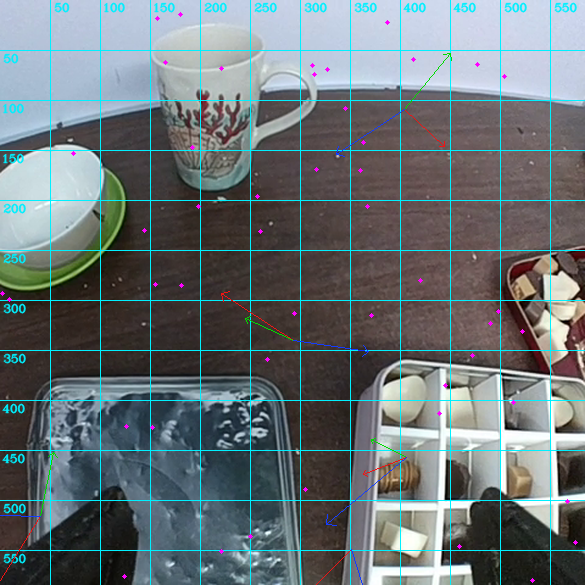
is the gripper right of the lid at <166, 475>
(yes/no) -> Yes
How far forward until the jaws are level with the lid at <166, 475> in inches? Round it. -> 5 in
